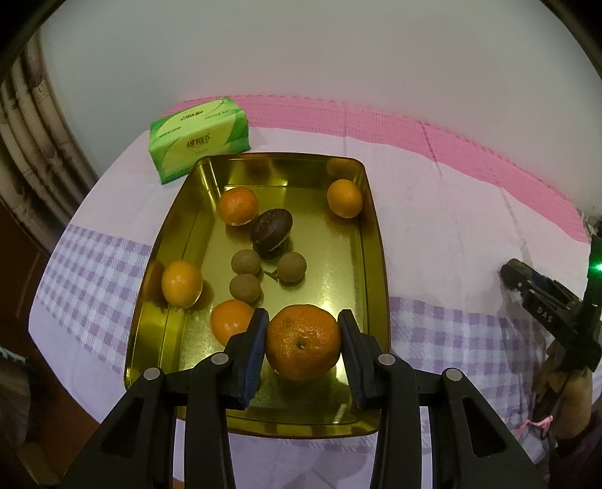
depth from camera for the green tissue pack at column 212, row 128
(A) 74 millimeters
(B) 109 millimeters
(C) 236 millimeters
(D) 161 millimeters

C

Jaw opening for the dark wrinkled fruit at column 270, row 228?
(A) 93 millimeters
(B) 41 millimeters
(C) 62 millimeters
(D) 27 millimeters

B

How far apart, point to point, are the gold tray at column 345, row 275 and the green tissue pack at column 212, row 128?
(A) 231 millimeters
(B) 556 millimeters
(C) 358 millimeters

A

